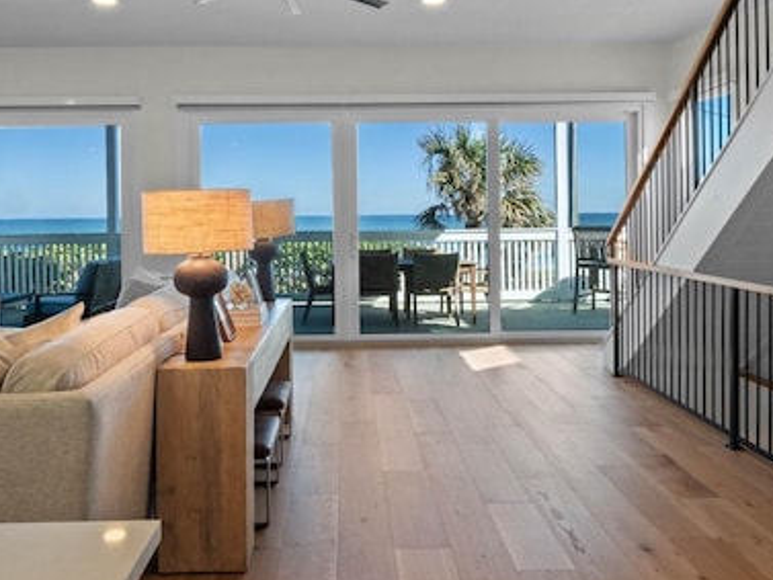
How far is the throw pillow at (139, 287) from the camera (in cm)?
446.5
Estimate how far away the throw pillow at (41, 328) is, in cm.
252.1
